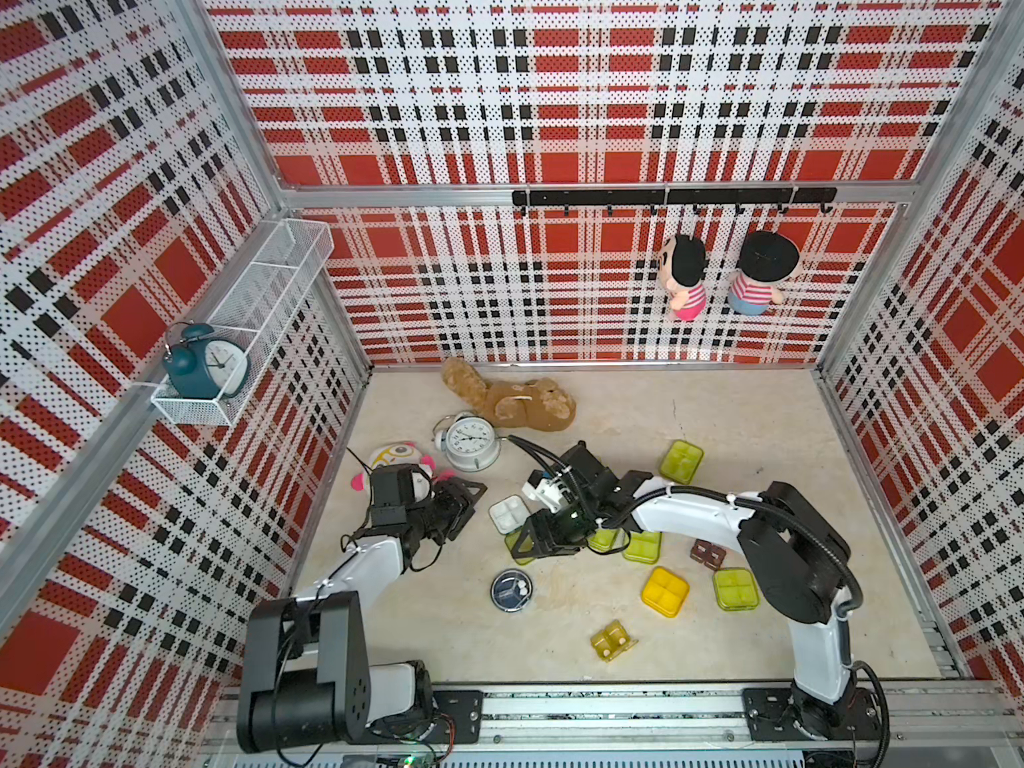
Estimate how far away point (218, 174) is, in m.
0.785
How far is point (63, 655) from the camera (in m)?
0.544
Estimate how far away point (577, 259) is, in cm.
105.4
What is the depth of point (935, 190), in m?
0.887
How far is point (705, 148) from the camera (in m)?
0.871
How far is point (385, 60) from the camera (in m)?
0.764
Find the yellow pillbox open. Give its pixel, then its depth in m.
(665, 593), 0.865 m
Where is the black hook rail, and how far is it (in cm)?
(652, 197), 89.6 cm
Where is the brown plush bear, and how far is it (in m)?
(531, 403), 1.044 m
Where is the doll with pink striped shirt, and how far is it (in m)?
(681, 258), 0.970 m
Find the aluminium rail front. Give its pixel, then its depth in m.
(991, 713), 0.762 m
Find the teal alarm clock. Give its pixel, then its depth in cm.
(199, 365), 62.4 cm
